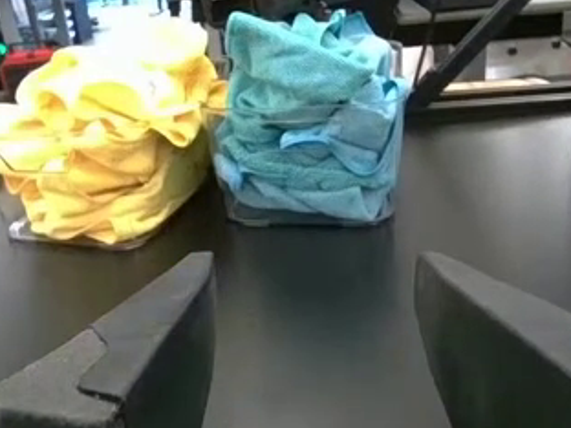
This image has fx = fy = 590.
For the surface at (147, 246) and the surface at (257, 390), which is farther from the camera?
The surface at (147, 246).
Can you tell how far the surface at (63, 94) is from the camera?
44.8 cm.
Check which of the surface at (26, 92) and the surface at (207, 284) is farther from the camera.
The surface at (26, 92).
